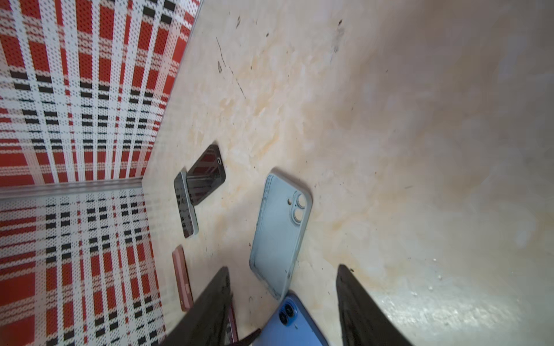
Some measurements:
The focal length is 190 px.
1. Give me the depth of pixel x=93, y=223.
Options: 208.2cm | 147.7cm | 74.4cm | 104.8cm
74.4cm
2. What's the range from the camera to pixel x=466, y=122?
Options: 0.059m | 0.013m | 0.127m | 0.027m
0.127m
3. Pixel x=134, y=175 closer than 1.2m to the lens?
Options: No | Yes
Yes
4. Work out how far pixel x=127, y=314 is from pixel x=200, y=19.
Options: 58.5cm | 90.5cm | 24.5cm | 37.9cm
90.5cm
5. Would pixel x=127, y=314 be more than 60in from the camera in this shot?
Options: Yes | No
No
